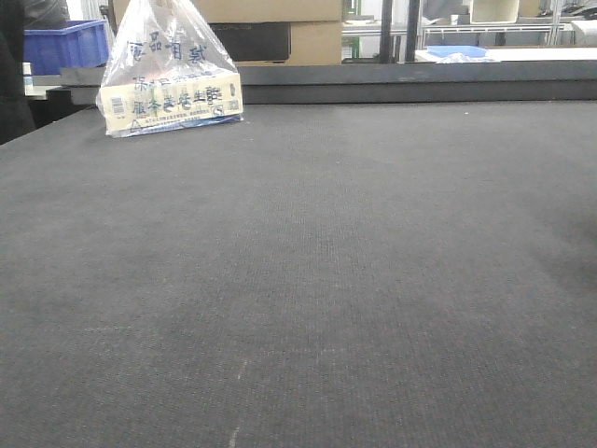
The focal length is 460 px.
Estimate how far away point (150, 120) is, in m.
0.784
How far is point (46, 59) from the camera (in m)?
1.737
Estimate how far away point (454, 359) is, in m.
0.270
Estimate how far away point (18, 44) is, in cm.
127.5
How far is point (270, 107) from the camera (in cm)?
97.8
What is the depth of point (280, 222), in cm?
44.9
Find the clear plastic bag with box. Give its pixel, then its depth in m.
(163, 77), 0.779 m
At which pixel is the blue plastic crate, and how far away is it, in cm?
(80, 43), 176.0 cm
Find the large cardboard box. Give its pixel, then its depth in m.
(315, 26), 0.976 m
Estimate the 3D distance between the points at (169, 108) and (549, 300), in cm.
66.7
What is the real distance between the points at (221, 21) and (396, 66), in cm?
38.0
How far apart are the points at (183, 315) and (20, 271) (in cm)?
16.0
